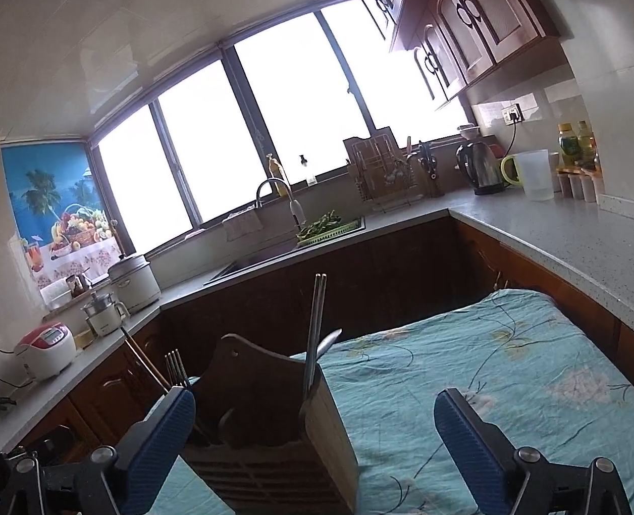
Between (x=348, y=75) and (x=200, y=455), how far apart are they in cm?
186.2

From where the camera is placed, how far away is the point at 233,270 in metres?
1.458

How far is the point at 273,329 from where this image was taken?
1.268 meters

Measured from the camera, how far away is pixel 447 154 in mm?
1418

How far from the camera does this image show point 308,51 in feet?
5.159

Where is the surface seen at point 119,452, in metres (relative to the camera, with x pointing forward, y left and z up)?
(0.059, 0.055, -0.051)

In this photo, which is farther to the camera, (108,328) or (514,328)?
(108,328)

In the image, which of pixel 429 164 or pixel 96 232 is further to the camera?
pixel 96 232

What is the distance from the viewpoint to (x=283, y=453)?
0.605 feet

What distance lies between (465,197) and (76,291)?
6.567 feet

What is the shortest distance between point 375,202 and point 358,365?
1.151 metres

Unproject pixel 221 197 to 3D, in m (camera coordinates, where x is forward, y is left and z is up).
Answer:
(1.879, 0.598, 0.389)

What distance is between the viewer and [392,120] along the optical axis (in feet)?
5.333

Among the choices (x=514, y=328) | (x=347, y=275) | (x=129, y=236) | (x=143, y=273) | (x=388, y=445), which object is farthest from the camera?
(x=129, y=236)

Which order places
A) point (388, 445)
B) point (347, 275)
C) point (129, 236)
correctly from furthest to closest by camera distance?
point (129, 236) > point (347, 275) > point (388, 445)

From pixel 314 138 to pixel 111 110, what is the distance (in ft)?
5.033

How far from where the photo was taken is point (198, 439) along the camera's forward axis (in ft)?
0.709

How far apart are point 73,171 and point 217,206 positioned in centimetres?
115.1

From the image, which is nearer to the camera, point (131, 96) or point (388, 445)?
point (388, 445)

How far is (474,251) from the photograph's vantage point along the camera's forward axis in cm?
90.2

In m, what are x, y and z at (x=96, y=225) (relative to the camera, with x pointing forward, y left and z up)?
(1.771, 1.528, 0.281)

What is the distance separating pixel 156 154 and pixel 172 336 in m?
1.258

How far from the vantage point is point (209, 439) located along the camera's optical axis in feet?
0.713
